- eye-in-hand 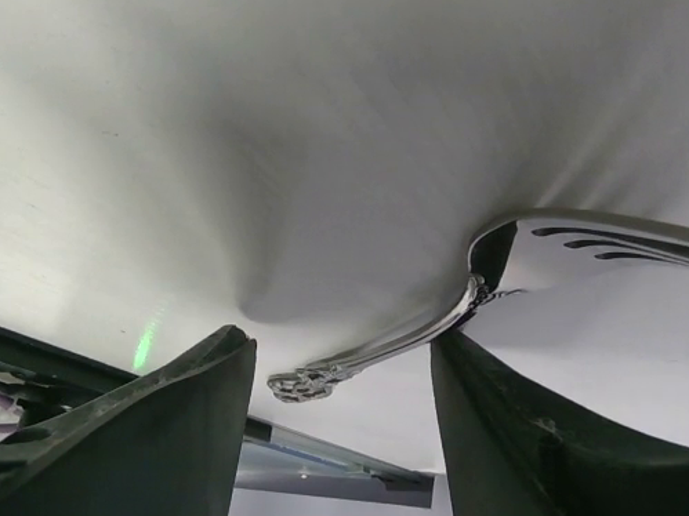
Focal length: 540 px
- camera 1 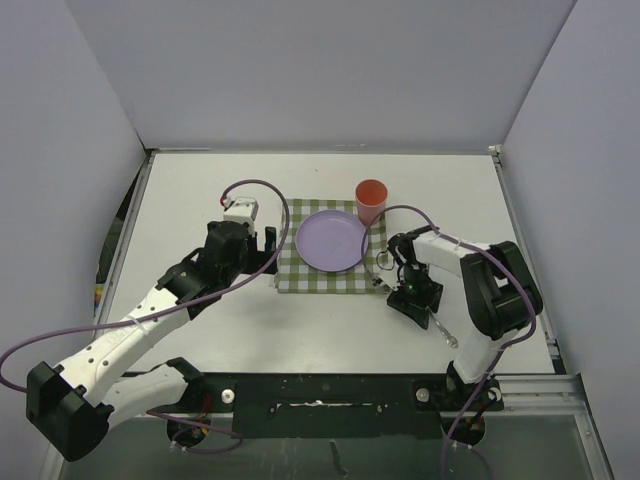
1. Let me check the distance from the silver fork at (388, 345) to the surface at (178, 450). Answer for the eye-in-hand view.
3.2 inches
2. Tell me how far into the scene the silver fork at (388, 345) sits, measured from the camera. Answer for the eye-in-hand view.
6.2 inches
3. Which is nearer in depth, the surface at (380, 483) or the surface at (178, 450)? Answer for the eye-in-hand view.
The surface at (178, 450)
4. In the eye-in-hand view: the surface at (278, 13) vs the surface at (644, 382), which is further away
The surface at (644, 382)
